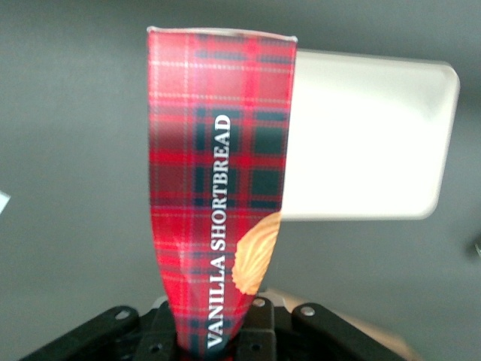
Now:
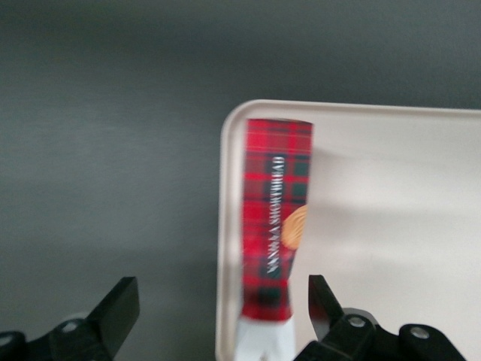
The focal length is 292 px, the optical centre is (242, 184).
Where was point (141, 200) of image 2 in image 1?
hidden
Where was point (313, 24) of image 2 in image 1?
out of view
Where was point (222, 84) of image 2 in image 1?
hidden
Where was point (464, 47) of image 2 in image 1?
[381, 18]
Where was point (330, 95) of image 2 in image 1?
[302, 45]
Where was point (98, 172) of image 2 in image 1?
hidden
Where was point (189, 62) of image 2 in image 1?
[216, 19]
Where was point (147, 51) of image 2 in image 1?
[188, 10]
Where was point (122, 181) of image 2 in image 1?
hidden
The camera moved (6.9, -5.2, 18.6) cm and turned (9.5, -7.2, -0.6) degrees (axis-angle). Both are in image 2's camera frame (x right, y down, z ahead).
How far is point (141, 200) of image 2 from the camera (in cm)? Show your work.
Same point in image 1: hidden, so can't triangulate
Estimated depth ≈ 27.8 cm
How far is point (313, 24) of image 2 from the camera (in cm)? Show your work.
Same point in image 1: out of view, so can't triangulate
Estimated depth ≈ 27.6 cm
